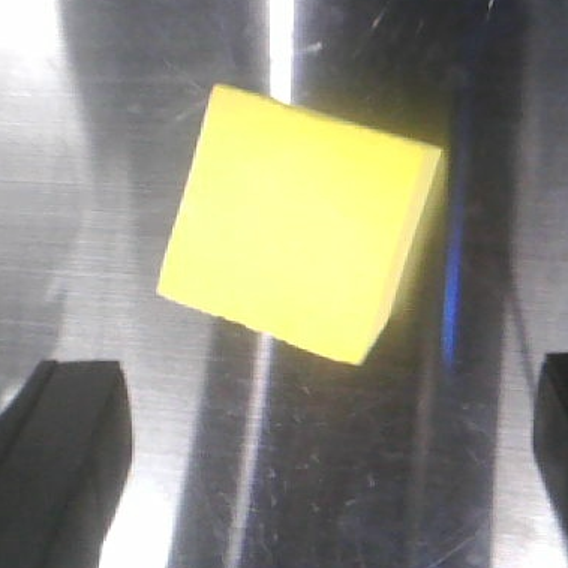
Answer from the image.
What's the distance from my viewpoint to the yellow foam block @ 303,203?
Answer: About 19.1 cm
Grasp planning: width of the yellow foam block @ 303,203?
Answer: About 6.1 cm
